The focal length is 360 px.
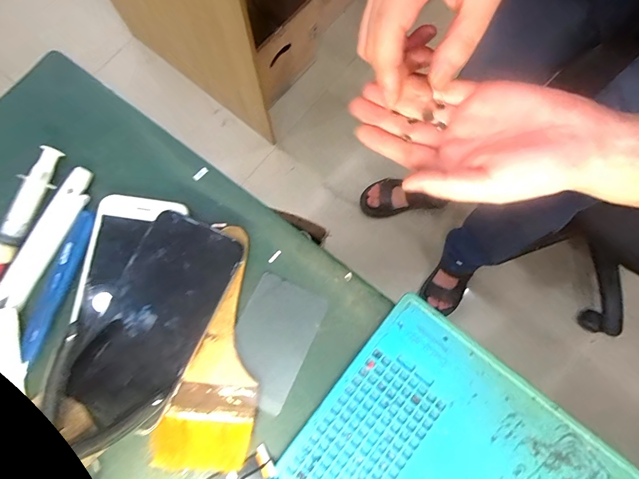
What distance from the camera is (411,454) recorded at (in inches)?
9.80

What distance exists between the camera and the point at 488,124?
260 millimetres

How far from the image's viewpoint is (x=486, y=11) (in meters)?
0.225

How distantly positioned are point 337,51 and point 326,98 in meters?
0.168

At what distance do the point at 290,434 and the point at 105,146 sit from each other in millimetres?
262

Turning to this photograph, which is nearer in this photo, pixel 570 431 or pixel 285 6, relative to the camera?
pixel 570 431

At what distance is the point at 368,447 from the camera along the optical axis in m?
0.250

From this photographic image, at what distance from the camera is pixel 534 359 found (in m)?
1.009

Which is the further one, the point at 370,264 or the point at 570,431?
the point at 370,264

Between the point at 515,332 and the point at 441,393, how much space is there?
950 millimetres

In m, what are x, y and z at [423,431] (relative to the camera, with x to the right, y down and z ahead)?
(0.072, 0.134, 0.252)

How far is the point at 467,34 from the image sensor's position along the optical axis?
22.8 cm

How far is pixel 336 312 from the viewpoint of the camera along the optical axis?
267 millimetres

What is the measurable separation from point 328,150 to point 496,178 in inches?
35.72

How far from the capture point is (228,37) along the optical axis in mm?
755

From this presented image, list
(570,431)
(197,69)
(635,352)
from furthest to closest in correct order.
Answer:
(635,352), (197,69), (570,431)

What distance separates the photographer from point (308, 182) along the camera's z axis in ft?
3.576

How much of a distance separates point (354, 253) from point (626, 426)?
2.893 feet

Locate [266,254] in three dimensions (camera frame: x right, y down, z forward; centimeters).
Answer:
(-4.0, 1.1, 27.5)

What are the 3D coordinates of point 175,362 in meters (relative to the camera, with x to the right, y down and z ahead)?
(-0.098, 0.084, 0.247)

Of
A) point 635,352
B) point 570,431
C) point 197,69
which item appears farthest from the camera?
point 635,352

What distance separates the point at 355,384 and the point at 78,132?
292mm
